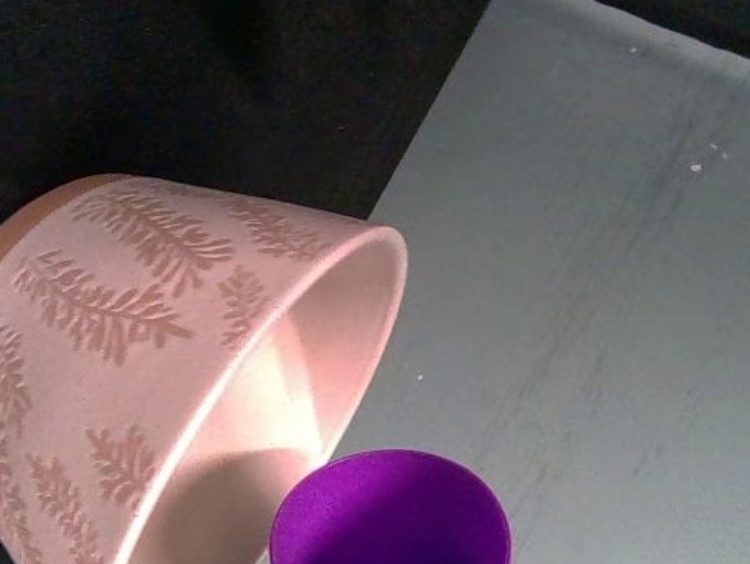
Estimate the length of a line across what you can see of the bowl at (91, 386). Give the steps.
True span ≈ 9.5 cm
Edges: (13, 558), (257, 200)
Span in pixels = √((257 − 13)² + (558 − 200)²) = 433 px
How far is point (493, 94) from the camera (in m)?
0.66
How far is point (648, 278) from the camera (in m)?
0.61
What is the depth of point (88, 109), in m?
0.15
